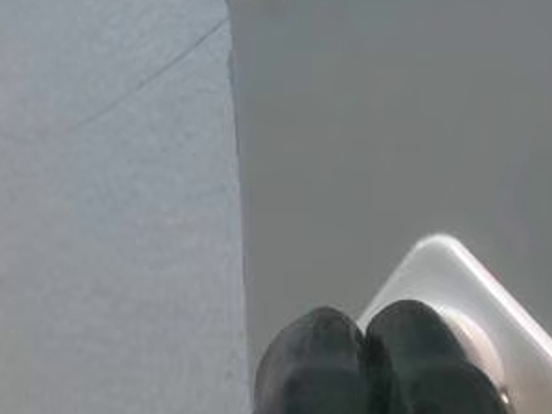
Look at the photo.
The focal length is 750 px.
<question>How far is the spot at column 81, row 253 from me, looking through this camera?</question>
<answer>About 23.6 cm from the camera.</answer>
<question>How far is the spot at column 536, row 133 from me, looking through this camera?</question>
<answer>About 11.9 cm from the camera.</answer>
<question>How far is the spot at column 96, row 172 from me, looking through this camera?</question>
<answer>About 23.0 cm from the camera.</answer>
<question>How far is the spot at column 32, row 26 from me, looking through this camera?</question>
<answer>About 25.8 cm from the camera.</answer>
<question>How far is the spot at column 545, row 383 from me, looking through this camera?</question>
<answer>About 10.9 cm from the camera.</answer>
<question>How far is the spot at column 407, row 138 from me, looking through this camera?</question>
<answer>About 14.0 cm from the camera.</answer>
